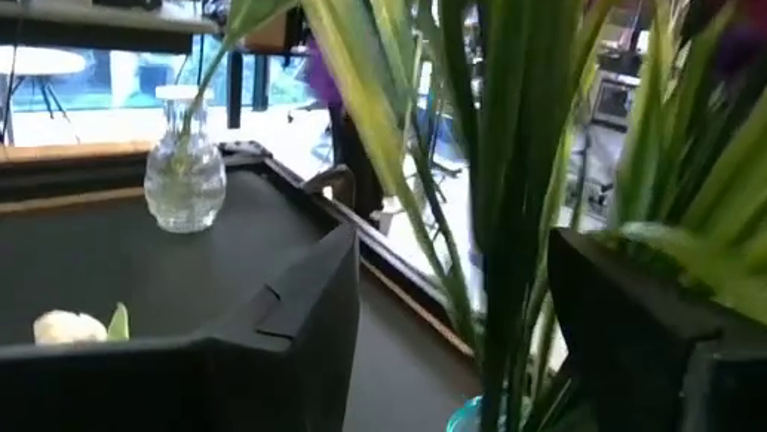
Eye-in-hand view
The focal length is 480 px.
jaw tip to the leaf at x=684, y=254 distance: 4.2 centimetres
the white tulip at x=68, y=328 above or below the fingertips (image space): Below
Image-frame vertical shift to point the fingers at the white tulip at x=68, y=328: Down
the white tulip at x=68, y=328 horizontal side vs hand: Left
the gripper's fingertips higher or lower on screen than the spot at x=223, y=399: Higher
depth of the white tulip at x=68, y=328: 30.7 centimetres
